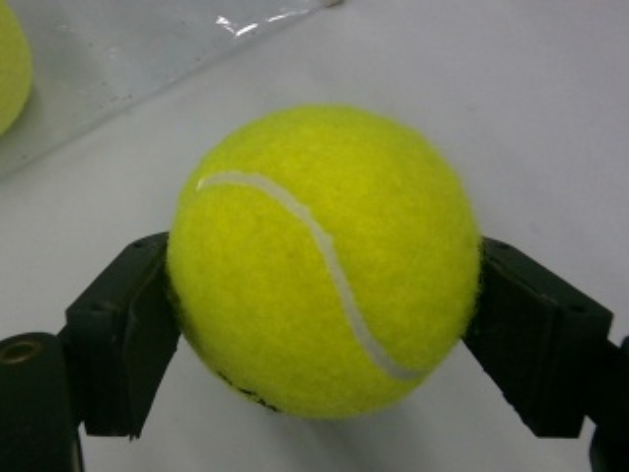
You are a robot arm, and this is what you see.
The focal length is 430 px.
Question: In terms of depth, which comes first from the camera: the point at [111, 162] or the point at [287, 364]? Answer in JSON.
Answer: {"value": "point at [287, 364]"}

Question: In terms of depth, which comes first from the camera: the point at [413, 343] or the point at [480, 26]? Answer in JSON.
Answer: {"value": "point at [413, 343]"}

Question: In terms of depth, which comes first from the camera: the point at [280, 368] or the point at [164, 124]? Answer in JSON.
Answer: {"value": "point at [280, 368]"}

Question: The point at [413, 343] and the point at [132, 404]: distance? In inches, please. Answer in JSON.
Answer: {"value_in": 1.8}

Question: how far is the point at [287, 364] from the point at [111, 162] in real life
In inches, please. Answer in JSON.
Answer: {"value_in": 5.1}

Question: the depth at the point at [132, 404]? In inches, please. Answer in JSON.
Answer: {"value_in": 2.6}

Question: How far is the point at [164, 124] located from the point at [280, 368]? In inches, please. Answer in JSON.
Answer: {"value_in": 5.1}

